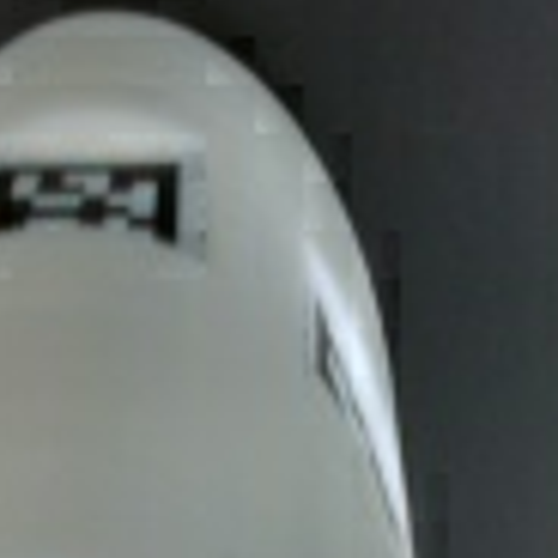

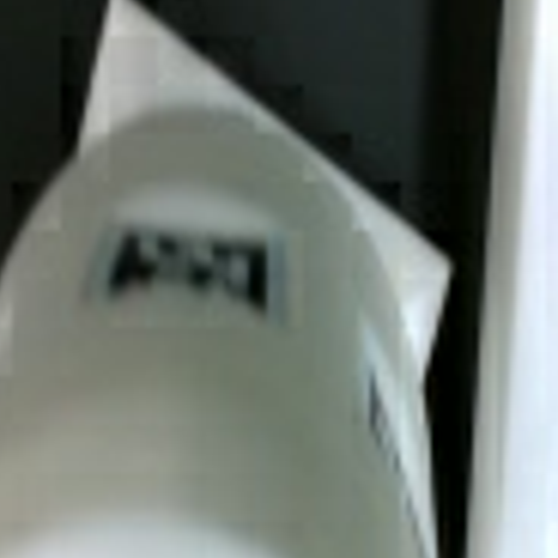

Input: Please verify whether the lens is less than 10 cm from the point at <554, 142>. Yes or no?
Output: no
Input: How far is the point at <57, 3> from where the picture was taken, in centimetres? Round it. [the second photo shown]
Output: Approximately 23 cm.
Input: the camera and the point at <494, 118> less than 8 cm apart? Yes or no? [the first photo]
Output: no
